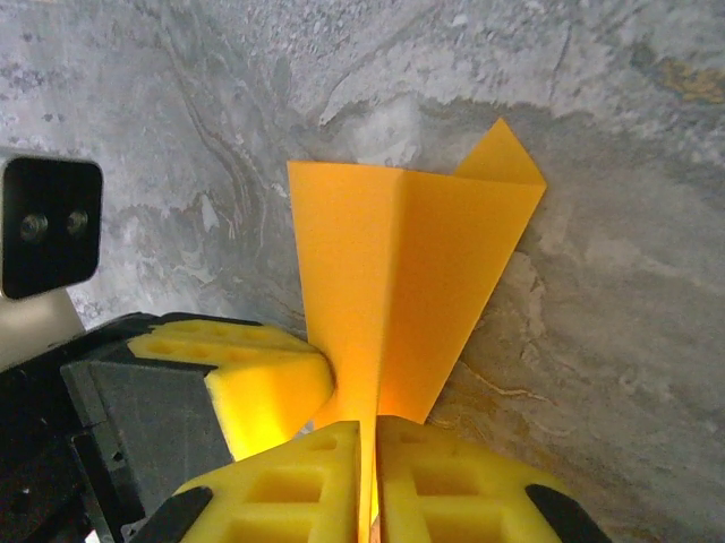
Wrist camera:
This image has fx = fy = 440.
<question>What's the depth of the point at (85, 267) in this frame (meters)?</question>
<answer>About 0.156 m.</answer>
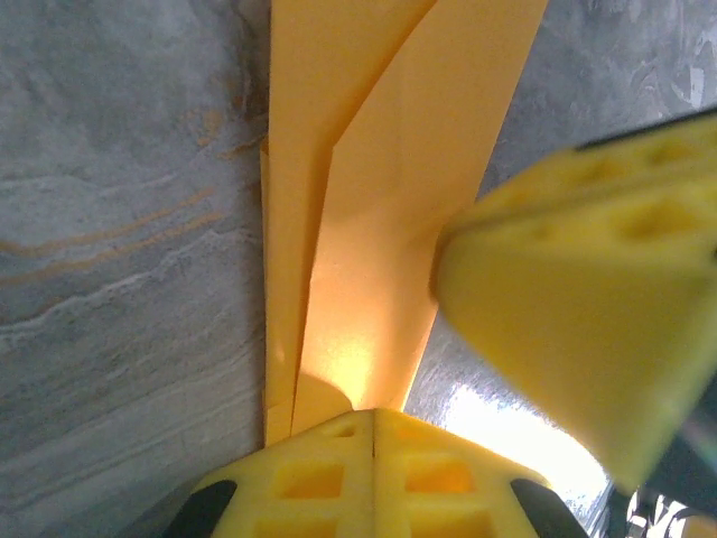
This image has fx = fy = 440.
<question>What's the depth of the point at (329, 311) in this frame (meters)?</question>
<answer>About 0.079 m.</answer>
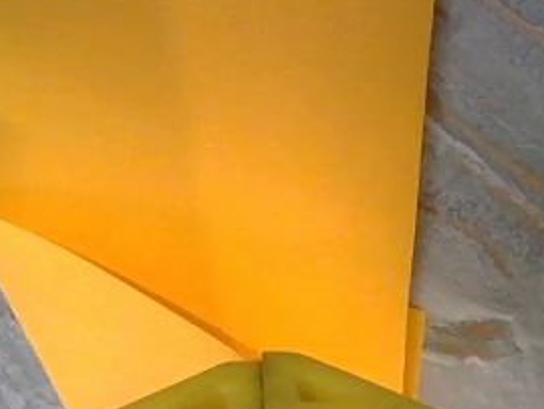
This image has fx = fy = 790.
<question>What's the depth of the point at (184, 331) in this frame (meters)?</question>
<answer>About 0.140 m.</answer>
